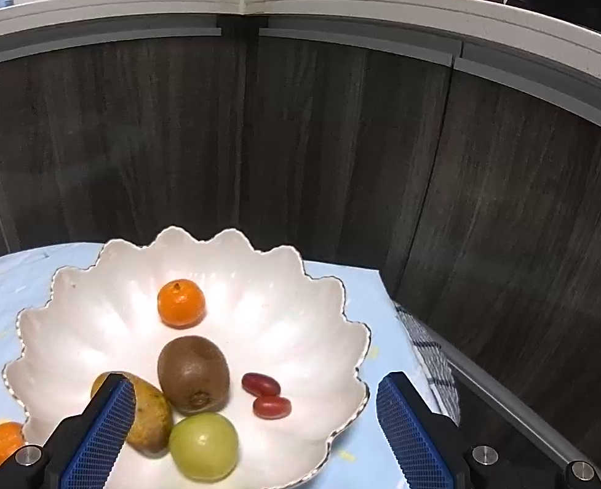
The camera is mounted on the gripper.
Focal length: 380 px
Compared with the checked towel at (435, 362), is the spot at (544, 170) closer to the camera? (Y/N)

Y

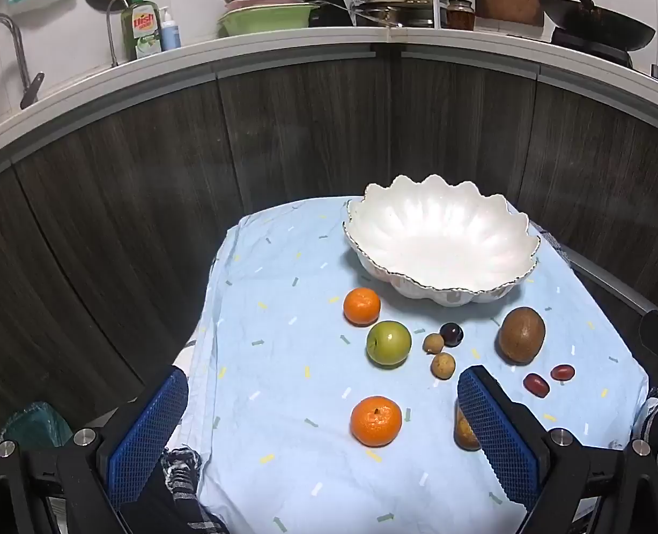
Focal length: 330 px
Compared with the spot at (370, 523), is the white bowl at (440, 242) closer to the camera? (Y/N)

N

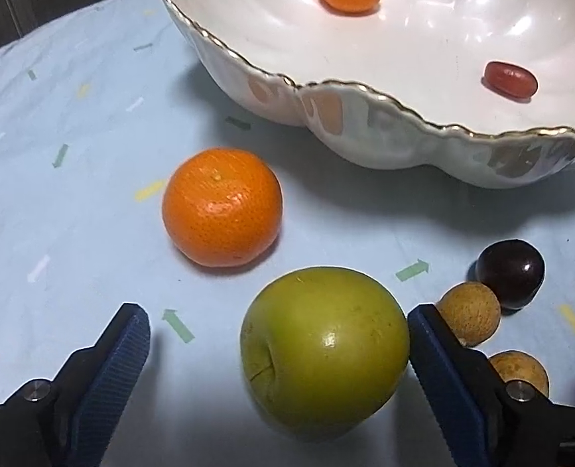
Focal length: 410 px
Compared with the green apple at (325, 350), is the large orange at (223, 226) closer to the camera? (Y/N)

N

